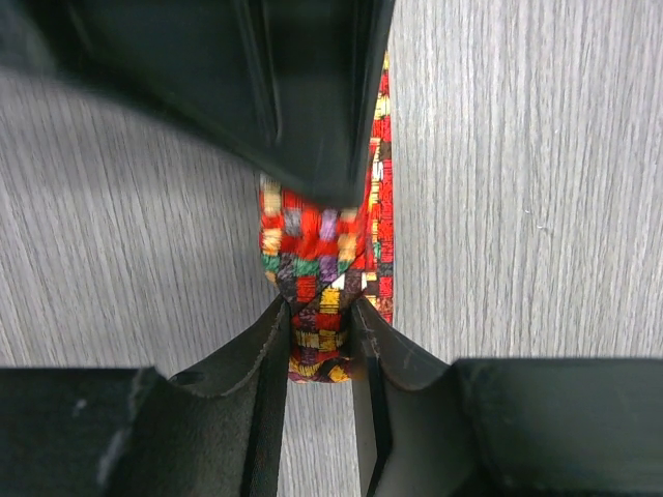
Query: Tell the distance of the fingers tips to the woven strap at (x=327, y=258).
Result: The fingertips are 1.1 inches from the woven strap.
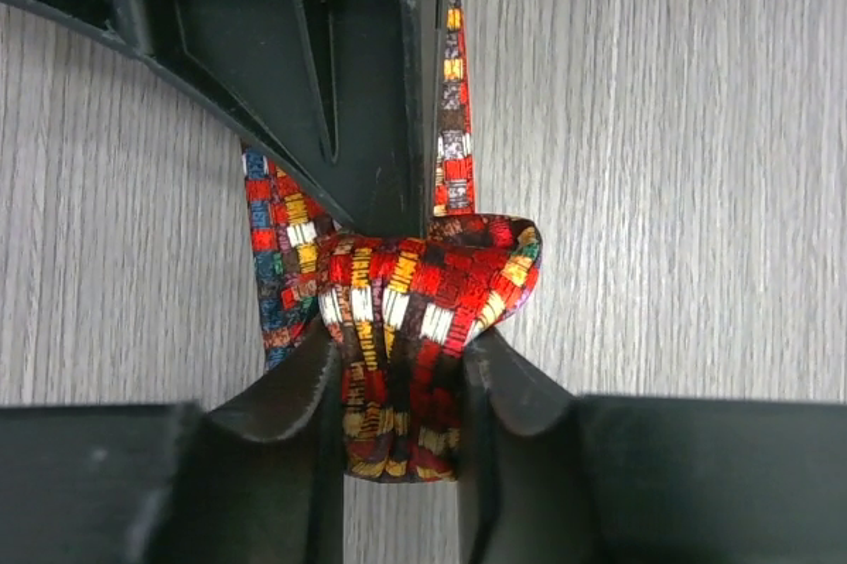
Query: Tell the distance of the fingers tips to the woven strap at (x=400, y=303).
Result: The fingertips are 1.3 inches from the woven strap at (x=400, y=303).
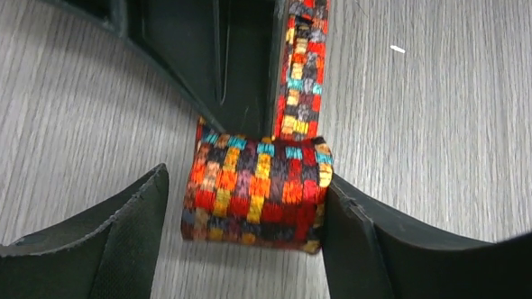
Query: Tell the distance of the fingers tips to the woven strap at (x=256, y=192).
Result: The fingertips are 0.9 inches from the woven strap at (x=256, y=192).
